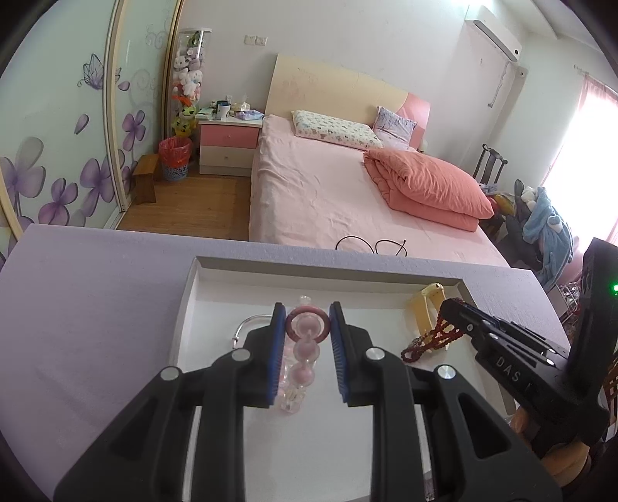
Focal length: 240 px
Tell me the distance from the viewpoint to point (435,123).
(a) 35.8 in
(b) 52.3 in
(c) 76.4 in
(c) 76.4 in

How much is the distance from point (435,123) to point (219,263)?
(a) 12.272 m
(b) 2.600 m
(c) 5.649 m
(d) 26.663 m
(b) 2.600 m

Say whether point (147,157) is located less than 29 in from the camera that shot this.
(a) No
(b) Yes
(a) No

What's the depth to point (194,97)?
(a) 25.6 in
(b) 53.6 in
(b) 53.6 in

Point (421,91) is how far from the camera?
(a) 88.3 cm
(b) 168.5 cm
(b) 168.5 cm

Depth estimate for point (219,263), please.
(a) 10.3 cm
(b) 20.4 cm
(b) 20.4 cm

